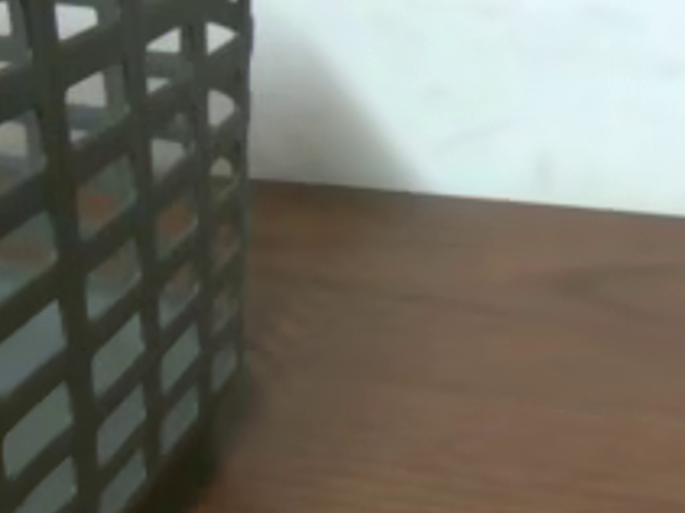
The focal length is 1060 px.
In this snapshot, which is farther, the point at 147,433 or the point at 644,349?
the point at 644,349

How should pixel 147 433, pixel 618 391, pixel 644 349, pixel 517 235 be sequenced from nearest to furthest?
pixel 147 433, pixel 618 391, pixel 644 349, pixel 517 235

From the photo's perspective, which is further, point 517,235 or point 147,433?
point 517,235

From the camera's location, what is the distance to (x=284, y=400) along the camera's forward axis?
0.439m

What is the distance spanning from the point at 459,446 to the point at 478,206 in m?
0.236

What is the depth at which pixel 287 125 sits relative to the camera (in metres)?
0.642

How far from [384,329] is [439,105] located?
0.175m

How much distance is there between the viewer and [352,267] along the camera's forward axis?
545 mm

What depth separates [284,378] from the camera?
1.492 ft

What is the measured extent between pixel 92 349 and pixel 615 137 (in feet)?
1.289

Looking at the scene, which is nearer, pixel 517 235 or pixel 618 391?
pixel 618 391

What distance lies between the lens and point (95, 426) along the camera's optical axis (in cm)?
28.7

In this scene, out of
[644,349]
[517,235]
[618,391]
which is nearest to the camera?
[618,391]

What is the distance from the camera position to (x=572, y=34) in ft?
1.878

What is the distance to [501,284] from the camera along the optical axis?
0.525 meters

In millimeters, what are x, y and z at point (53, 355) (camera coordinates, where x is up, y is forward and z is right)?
(-24, 261, -67)

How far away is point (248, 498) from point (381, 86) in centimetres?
30.1

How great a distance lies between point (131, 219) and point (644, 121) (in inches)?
14.86

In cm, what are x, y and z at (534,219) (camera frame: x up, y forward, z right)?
(2.1, 59.3, 10.9)

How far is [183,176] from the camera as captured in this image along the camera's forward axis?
1.009 feet

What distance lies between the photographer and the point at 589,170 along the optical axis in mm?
602

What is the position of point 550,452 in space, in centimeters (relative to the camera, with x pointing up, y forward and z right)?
(-7.6, 39.7, 8.0)

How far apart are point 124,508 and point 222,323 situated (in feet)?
0.235
